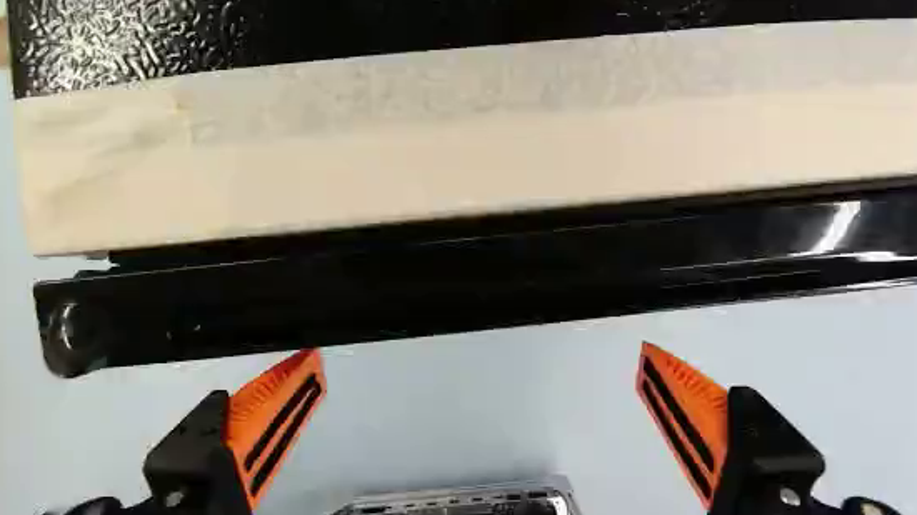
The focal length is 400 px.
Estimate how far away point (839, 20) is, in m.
0.12
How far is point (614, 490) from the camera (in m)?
0.97
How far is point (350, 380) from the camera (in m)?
0.95
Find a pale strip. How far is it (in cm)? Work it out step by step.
Position in the image: (287, 149)
Edge pixels: (501, 46), (516, 209)
Apparent size = sqrt((516 - 501)**2 + (209 - 46)**2) = 164 px
Physical size ~ 4.9 cm
Depth = focal length * physical size / apparent size = 400 * 4.9 / 164 = 12.0 cm
